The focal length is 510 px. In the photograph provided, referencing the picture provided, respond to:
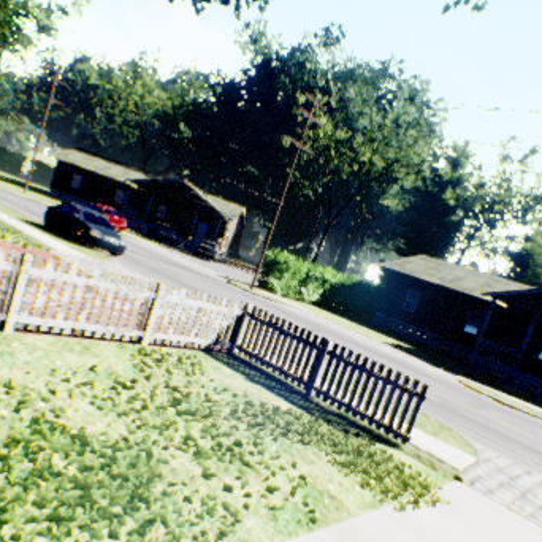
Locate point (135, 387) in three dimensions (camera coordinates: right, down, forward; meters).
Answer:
(-1.99, 1.80, 7.70)

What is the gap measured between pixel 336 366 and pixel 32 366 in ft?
18.0

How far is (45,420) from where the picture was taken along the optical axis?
563 cm

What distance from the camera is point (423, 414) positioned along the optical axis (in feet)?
39.2

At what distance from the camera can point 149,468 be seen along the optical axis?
5.37 meters

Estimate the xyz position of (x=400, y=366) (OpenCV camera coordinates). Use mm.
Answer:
(5298, 3976, 19807)

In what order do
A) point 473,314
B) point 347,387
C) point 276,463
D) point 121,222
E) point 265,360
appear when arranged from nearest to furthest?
point 276,463
point 347,387
point 265,360
point 121,222
point 473,314

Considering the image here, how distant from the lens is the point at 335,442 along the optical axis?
7825mm

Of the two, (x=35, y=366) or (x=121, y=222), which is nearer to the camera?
(x=35, y=366)

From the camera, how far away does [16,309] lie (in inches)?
334

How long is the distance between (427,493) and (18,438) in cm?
536

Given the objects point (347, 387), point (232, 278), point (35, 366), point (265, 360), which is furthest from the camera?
point (232, 278)

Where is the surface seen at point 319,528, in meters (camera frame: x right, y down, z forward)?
(0.52, 2.78, 5.09)

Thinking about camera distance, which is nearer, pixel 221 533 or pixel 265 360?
pixel 221 533

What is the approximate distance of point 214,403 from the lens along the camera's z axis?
26.3 feet

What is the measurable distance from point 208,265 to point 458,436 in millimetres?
31929

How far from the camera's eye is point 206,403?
806 cm

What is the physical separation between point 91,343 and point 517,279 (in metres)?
67.0

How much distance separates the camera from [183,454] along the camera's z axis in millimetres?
5953

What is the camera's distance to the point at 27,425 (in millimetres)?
5482

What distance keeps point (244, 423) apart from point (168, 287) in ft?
12.5

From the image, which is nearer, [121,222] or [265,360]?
[265,360]

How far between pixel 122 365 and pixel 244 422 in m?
2.42
